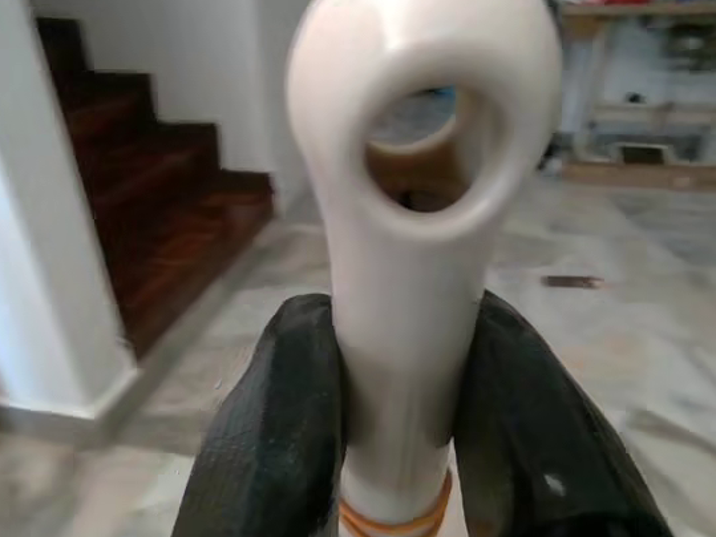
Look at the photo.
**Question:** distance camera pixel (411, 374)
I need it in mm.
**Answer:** 75

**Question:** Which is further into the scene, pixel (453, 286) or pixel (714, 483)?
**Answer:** pixel (714, 483)

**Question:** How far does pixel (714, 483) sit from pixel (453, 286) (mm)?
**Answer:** 1154

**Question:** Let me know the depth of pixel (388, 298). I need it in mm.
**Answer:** 68

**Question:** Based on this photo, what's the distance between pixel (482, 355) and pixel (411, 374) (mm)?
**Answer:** 11

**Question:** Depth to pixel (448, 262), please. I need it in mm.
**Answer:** 65

